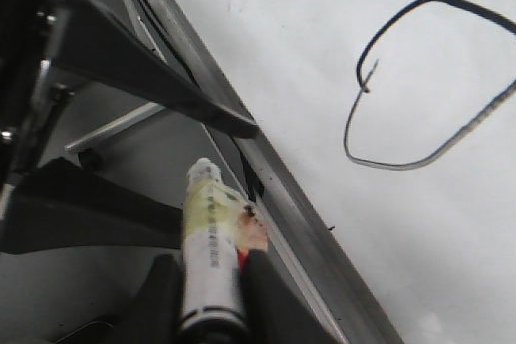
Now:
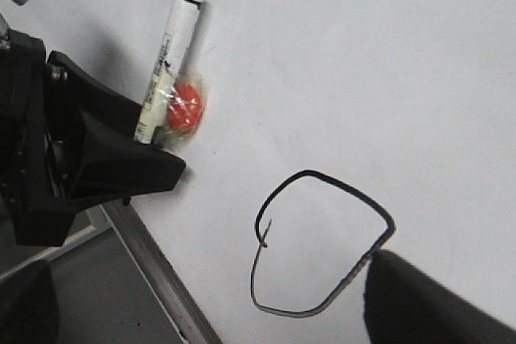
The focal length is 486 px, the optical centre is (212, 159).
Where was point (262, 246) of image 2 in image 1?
[363, 91]
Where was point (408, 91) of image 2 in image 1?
out of view
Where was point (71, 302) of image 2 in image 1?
[143, 170]
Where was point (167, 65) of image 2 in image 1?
out of view
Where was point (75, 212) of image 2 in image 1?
moved
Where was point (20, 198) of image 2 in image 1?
moved
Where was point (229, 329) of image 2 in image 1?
[314, 182]
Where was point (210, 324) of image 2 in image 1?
[293, 177]
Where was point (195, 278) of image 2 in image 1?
[279, 130]
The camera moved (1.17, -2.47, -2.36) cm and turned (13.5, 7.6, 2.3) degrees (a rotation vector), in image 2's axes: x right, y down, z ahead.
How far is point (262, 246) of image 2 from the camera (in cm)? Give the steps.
Match in image 1: (363, 91)
Lens distortion: small
With the camera's turn undone = (363, 91) rotated by (-13.5, -7.6, -2.3) degrees = (293, 202)
Parallax in y = 202 − 246 = -44 px
Pixels from centre = 202 − 159 = 43 px
Depth = (focal length × move down − pixels from centre × move ahead) ÷ parallax = (486 × (-2.47) − 43 × (-2.36)) ÷ (-44) = (-1200.42 − (-101.48)) ÷ (-44) = -1098.94 ÷ (-44) = 25.0 cm
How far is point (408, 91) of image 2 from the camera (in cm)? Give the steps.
Match in image 1: out of view, so can't triangulate
Depth ≈ 19.6 cm
